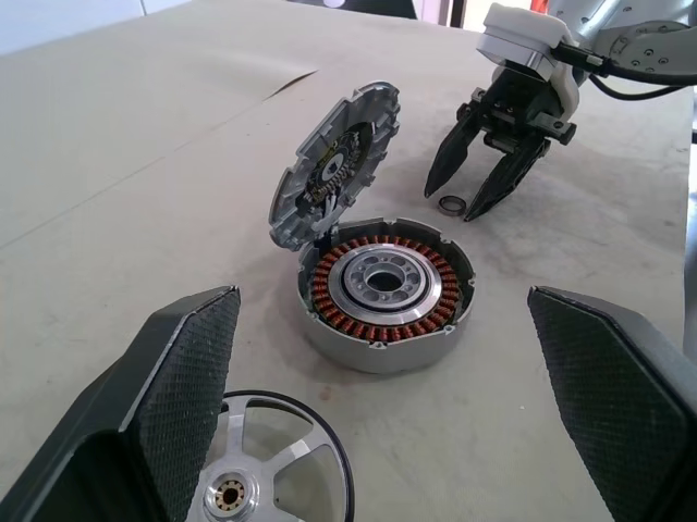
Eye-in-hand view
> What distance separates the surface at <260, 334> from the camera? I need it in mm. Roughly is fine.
231
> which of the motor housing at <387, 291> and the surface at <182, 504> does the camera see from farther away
motor housing at <387, 291>
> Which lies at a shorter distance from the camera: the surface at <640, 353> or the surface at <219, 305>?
surface at <640, 353>
